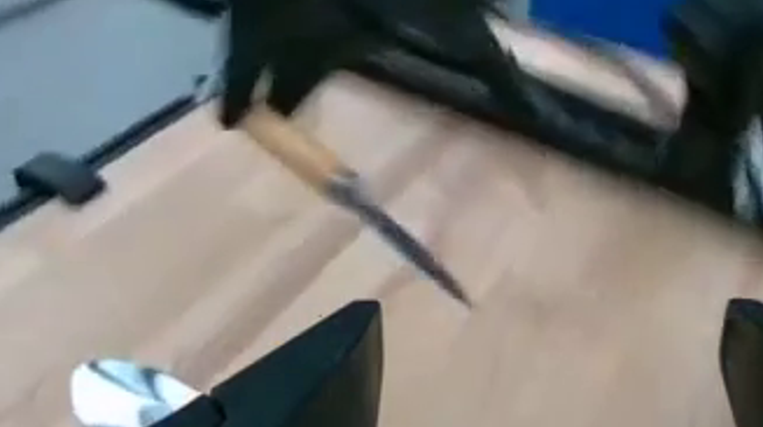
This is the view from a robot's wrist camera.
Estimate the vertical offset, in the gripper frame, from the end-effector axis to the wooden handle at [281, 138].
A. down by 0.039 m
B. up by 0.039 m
A
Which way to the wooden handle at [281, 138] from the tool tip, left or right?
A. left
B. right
A
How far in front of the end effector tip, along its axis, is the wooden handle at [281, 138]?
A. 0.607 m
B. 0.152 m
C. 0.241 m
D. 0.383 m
C
